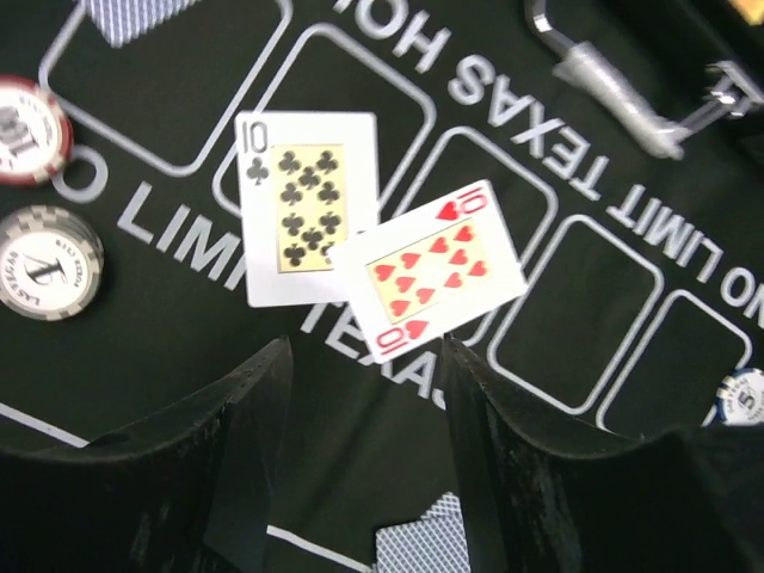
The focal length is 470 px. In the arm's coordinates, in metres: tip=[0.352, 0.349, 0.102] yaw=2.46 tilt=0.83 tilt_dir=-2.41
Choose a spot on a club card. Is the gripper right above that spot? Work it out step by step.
Club card: pixel (308, 188)
Where the gripper would land: (343, 320)
Gap right in the picture ≈ -0.016 m
Gap up in the picture ≈ 0.062 m
Picture right, in the arm's axes = (cos(yaw), sin(yaw)) = (cos(2.46), sin(2.46)) = (-0.777, 0.630)
Picture up, in the arm's axes = (-sin(yaw), cos(yaw)) = (-0.630, -0.777)
Move = gap right · picture right + gap up · picture up = -0.016 · (-0.777, 0.630) + 0.062 · (-0.630, -0.777) = (-0.027, -0.058) m
New position = tip + move = (0.352, 0.349) + (-0.027, -0.058) = (0.325, 0.291) m
Distance to move = √((-0.027)² + (-0.058)²) = 0.064 m
Lined up (within 0.02 m)? 0.064 ≥ 0.02, so no
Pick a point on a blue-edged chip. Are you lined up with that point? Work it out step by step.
Blue-edged chip: pixel (741, 390)
Where the gripper would land: (343, 320)
Gap right in the picture ≈ 0.238 m
Gap up in the picture ≈ -0.050 m
Picture right, in the arm's axes = (cos(yaw), sin(yaw)) = (cos(2.46), sin(2.46)) = (-0.777, 0.630)
Picture up, in the arm's axes = (-sin(yaw), cos(yaw)) = (-0.630, -0.777)
Move = gap right · picture right + gap up · picture up = 0.238 · (-0.777, 0.630) + (-0.050) · (-0.630, -0.777) = (-0.153, 0.189) m
New position = tip + move = (0.352, 0.349) + (-0.153, 0.189) = (0.199, 0.538) m
Distance to move = √((-0.153)² + 0.189²) = 0.243 m
Lined up (within 0.02 m)? 0.243 ≥ 0.02, so no
